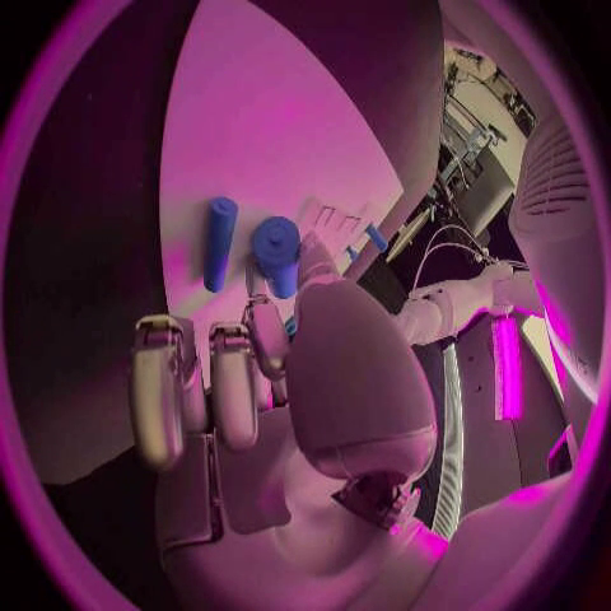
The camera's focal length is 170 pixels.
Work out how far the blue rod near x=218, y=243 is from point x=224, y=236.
0.5 centimetres

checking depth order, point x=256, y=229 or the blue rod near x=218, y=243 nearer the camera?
the blue rod near x=218, y=243

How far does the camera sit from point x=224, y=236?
7.8 centimetres

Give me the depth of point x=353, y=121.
9.3 centimetres

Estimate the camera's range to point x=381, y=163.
15.5 centimetres

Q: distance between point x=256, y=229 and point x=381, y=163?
15.5 centimetres

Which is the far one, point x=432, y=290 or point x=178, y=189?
point x=432, y=290

